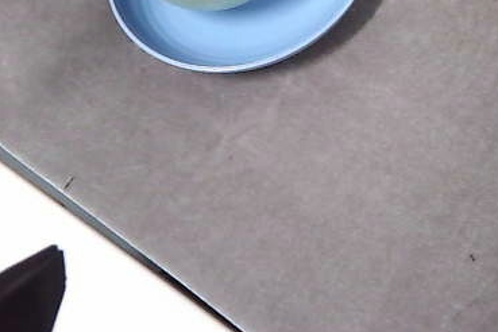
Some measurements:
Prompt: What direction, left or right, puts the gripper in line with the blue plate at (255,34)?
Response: Relative to the gripper, the blue plate at (255,34) is on the left.

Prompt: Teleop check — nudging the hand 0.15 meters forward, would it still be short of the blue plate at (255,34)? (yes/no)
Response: Yes

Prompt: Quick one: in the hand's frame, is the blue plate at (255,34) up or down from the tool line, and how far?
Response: The up/down move of the end effector in its own frame that lines it up with the blue plate at (255,34) is 0.028 meters down.

